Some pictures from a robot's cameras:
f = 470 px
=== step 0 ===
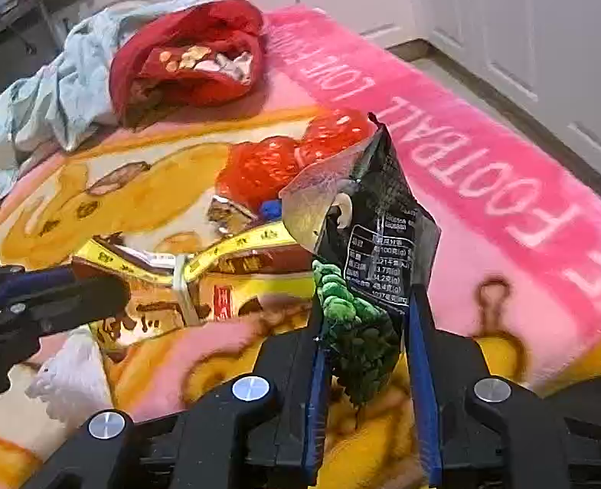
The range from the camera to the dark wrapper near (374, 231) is 13.0 cm.
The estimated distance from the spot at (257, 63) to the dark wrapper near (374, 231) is 43.6 cm.
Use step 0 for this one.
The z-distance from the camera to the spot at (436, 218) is 32.1 cm.
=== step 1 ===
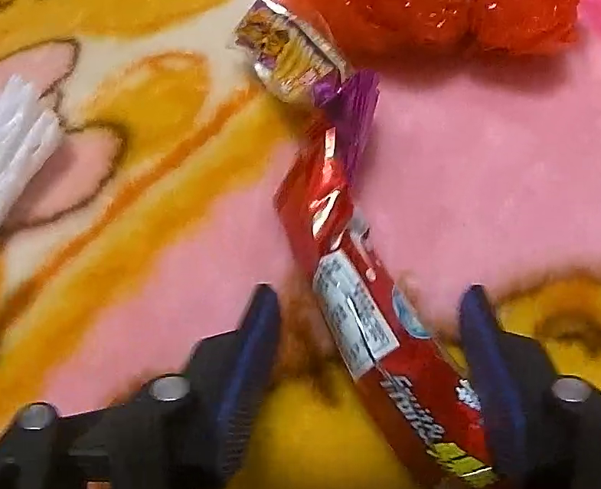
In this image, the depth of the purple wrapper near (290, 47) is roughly 15.5 cm.
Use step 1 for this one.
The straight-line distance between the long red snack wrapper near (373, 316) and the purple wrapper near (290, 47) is 10.1 cm.
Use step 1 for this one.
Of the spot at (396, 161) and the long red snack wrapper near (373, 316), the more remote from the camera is the spot at (396, 161).
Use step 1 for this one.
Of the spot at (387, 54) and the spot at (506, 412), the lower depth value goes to the spot at (506, 412).
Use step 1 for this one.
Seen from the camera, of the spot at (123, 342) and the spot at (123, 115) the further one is the spot at (123, 115).
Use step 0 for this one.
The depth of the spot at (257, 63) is 51.0 cm.
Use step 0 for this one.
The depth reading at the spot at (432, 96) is 43.7 cm.
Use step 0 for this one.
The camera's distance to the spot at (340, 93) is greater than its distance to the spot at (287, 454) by 41.9 cm.
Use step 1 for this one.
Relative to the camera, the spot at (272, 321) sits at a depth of 11.3 cm.
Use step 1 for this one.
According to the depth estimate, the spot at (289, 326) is 12.5 cm from the camera.
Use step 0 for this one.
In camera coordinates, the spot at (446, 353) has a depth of 9.2 cm.
